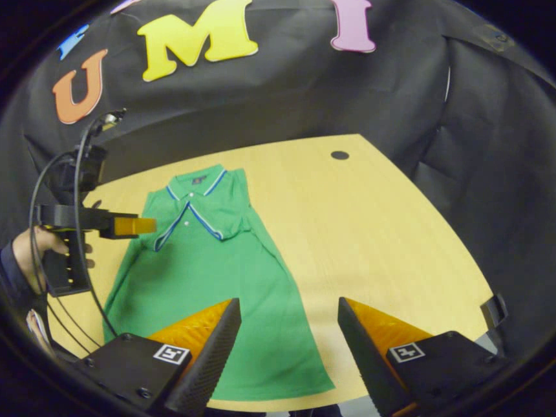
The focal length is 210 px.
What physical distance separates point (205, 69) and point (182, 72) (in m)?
0.069

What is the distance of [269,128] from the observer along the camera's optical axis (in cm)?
63.4

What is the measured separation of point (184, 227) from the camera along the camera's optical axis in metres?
0.426

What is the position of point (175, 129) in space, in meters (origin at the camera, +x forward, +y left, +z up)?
(0.563, 0.332, 0.289)

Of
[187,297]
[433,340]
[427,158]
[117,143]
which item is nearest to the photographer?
[433,340]

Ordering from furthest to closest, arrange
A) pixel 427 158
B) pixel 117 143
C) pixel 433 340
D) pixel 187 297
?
pixel 427 158 > pixel 117 143 > pixel 187 297 > pixel 433 340

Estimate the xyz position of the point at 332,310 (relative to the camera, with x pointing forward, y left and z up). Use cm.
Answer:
(26.7, -8.0, -17.2)

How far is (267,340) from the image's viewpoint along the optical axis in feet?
0.790

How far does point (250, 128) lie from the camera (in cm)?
62.5

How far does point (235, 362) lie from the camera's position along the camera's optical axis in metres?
0.214

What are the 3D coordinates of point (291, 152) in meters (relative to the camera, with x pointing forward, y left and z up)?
(0.624, -0.040, 0.197)

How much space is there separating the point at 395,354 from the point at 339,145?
2.237 ft

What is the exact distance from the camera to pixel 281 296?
0.964 feet

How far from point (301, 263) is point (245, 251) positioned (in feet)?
0.339

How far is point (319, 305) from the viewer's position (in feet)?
0.904

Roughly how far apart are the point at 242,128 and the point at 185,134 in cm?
19.2

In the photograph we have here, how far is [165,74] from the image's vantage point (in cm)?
40.7

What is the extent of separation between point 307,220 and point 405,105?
2.033 ft

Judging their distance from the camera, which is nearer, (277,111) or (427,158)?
(277,111)

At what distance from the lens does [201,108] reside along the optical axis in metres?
0.525

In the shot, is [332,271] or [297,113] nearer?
[332,271]

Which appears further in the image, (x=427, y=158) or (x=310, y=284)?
(x=427, y=158)

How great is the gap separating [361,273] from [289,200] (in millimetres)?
235
